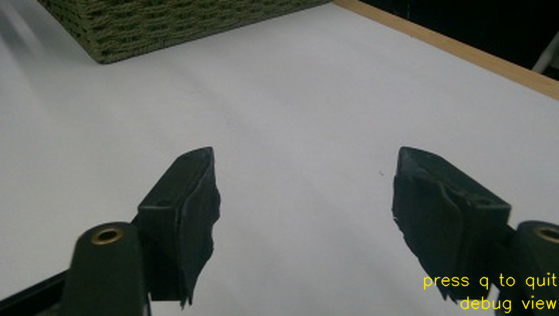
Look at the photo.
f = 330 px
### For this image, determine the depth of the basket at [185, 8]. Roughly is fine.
0.32 meters from the camera.

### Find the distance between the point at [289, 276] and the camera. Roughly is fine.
I'd estimate 0.17 meters.

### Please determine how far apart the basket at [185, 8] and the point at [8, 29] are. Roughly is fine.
Straight line: 0.19 meters.

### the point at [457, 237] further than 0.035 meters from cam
Yep.

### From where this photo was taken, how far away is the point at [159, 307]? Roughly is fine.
Estimated at 0.15 meters.

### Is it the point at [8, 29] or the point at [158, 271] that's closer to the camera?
The point at [158, 271] is closest.

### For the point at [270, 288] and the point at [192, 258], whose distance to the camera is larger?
My answer is the point at [270, 288].

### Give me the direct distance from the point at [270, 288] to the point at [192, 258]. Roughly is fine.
They're about 0.10 meters apart.

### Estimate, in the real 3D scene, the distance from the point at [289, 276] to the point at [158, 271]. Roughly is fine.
Straight line: 0.11 meters.

